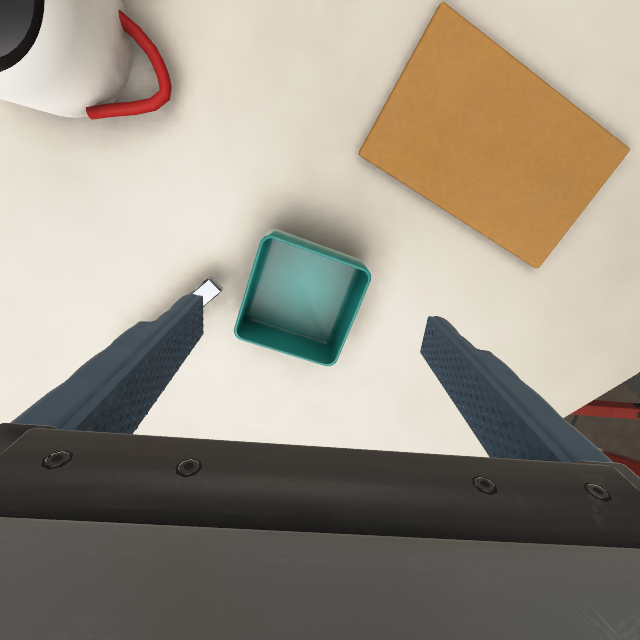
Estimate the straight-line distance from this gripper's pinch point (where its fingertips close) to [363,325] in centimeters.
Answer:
18.9

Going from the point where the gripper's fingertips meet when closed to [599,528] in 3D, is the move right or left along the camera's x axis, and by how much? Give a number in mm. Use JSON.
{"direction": "right", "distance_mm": 53}

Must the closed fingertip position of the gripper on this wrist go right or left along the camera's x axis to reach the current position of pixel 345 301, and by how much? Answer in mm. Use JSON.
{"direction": "right", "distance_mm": 29}

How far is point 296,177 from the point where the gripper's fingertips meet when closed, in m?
0.19

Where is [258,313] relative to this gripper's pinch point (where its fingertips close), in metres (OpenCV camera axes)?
(-0.063, -0.010, 0.170)

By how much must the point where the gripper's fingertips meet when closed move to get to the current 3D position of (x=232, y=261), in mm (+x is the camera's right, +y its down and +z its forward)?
(-86, -62, 152)

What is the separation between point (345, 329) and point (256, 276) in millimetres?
105

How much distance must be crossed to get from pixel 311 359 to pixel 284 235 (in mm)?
120

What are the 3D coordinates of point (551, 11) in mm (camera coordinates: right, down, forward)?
(193, -257, 297)

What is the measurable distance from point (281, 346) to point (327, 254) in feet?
0.33

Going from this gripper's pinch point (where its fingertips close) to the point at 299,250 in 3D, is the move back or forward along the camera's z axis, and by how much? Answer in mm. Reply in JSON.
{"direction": "forward", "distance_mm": 148}

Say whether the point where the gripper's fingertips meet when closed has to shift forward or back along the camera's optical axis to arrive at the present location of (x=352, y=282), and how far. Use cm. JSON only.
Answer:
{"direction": "forward", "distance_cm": 16.0}

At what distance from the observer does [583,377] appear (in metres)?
0.42

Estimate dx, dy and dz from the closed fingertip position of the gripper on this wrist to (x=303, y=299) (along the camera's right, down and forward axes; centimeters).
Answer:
(-1.5, -2.4, 16.6)

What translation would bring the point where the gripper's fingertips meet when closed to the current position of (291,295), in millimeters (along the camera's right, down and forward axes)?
(-27, -28, 164)

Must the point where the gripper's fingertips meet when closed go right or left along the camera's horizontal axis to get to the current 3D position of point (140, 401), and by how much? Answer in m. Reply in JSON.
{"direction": "left", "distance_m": 0.061}

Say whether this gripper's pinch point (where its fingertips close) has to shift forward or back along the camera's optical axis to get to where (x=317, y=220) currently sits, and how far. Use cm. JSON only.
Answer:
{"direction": "forward", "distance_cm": 14.1}

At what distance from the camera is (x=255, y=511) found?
0.06m

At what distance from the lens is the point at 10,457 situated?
0.07m

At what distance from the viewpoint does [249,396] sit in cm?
41.7
